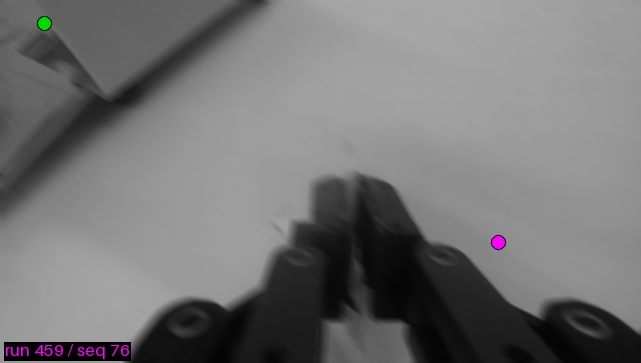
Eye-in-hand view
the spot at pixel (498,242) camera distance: 13.1 cm
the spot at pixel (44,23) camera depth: 13.7 cm
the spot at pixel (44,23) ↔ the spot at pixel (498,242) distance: 20.8 cm
